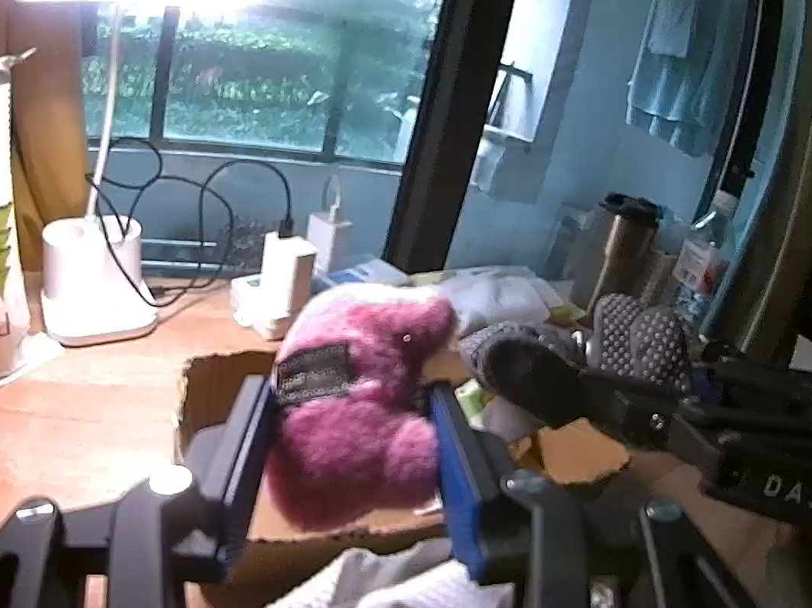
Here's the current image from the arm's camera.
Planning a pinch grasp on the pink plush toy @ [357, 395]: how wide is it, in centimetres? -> 3.6
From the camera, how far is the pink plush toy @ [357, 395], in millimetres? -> 110
